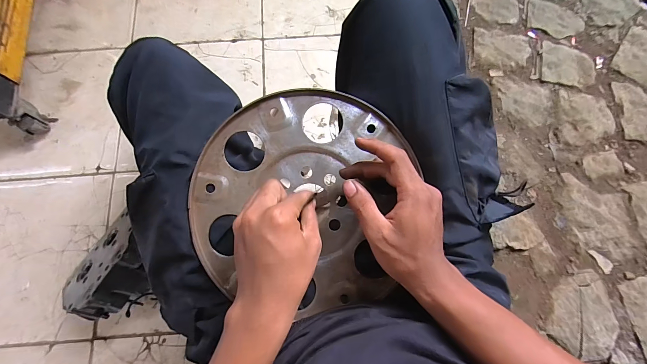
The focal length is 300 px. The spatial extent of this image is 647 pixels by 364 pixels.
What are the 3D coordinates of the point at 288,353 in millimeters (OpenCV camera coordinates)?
(-34, 170, 297)

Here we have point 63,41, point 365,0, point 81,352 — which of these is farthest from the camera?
point 63,41

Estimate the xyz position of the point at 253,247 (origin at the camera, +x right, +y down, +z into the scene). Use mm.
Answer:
(-62, 58, 266)

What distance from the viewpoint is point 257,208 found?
277 mm

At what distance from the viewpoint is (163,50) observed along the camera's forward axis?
1.175 ft

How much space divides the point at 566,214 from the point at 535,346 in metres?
0.654

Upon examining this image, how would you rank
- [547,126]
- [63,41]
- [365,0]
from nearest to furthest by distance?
1. [365,0]
2. [547,126]
3. [63,41]

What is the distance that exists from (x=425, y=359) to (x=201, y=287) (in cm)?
24.6

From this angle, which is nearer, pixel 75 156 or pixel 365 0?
pixel 365 0

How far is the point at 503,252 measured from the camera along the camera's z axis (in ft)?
2.424

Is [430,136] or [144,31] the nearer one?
[430,136]

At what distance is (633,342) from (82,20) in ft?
5.644

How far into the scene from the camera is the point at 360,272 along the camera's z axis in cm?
34.5

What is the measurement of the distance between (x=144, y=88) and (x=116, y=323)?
0.636 m

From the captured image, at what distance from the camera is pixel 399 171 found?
0.940ft

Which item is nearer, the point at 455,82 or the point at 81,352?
the point at 455,82

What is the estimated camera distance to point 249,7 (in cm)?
94.0

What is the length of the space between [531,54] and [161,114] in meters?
0.999

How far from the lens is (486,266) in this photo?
0.357m

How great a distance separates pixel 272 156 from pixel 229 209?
0.079 metres

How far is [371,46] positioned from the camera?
35.7 cm

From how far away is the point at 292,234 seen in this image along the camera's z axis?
26.9cm

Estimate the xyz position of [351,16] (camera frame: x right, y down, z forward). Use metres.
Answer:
(0.034, -0.200, 0.362)
